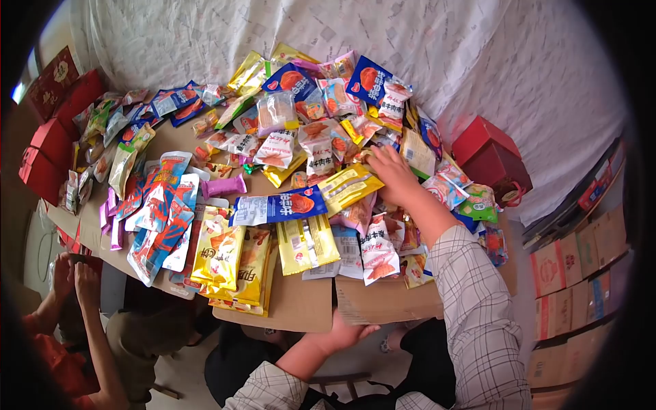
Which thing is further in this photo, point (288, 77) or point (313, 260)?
point (288, 77)

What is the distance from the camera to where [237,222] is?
0.347 meters

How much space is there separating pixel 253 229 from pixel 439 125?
2.284ft

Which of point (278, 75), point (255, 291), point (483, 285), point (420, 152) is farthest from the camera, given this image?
point (420, 152)

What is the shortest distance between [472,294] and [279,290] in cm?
32.6

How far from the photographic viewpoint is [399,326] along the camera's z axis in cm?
71.1

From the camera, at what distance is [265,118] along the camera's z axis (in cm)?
43.6

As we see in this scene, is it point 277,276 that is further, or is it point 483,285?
point 277,276

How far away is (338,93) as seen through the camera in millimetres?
482

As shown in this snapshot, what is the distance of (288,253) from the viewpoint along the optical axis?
36.5 centimetres

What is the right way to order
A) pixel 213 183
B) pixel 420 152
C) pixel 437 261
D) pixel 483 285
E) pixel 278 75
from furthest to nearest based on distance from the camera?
1. pixel 420 152
2. pixel 278 75
3. pixel 213 183
4. pixel 437 261
5. pixel 483 285

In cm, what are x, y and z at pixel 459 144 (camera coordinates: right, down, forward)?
(55.2, -20.7, 67.5)

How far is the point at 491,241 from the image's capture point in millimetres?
481

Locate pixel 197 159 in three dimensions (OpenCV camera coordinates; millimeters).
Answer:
(-290, -89, 439)

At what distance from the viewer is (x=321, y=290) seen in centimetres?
37.4

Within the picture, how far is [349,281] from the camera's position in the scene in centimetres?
39.0

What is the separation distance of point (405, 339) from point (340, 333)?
1.601 feet

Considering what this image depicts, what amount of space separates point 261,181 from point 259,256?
0.182 metres

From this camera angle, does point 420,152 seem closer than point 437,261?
No

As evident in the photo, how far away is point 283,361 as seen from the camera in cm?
27.8

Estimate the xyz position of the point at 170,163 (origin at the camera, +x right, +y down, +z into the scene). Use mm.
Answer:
(-343, -77, 393)

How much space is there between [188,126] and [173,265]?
37.9 cm

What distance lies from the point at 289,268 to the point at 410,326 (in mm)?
781
